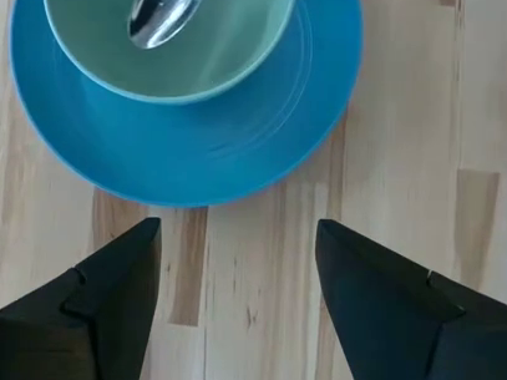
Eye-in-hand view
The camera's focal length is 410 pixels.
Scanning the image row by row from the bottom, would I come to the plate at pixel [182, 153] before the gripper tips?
No.
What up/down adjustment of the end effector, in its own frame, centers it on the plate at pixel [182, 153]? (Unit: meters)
Move 0.036 m down.
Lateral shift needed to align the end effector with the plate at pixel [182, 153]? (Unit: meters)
Roughly 0.031 m to the left.
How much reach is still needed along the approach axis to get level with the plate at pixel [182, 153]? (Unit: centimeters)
18.8 cm in the pointing direction.
